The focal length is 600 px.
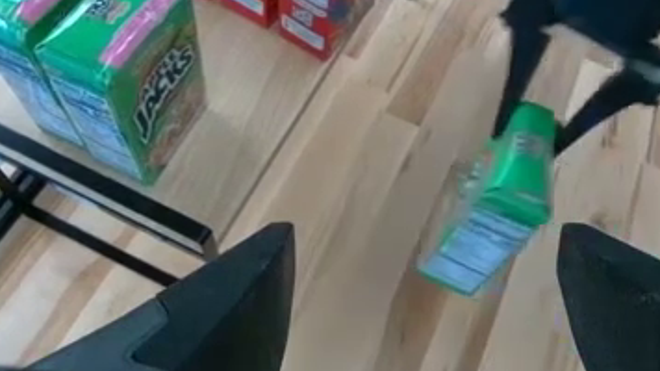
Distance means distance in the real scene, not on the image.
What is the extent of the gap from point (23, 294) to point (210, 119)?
230 mm

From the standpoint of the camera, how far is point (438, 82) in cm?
62.4

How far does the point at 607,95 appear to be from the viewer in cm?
31.7

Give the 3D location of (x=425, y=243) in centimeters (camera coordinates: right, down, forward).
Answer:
(8.8, 5.3, 54.7)

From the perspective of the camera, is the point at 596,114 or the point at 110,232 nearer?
the point at 596,114

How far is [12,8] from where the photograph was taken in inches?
11.82

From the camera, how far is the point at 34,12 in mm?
301

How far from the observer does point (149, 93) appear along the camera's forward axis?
33.3cm

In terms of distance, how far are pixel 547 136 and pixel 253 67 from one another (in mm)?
218

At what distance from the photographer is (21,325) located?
0.50m

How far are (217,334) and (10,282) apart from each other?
1.676ft

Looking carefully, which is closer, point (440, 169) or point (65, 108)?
point (65, 108)

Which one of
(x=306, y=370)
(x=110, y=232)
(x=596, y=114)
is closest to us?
(x=596, y=114)

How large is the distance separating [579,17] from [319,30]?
0.620ft

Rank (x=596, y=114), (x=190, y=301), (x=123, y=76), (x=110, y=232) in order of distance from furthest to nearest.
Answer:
(x=110, y=232) > (x=596, y=114) > (x=123, y=76) > (x=190, y=301)

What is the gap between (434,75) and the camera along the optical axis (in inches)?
24.71

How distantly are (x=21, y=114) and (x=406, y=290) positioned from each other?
326mm

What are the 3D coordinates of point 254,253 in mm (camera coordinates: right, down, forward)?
(-11, 10, 92)

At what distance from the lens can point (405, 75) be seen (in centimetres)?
62.5

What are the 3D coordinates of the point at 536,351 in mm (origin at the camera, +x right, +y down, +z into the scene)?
(178, 142, 510)

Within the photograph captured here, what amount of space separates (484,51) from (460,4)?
0.228ft

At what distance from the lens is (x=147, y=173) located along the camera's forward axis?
15.00 inches

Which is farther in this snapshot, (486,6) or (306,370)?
(486,6)
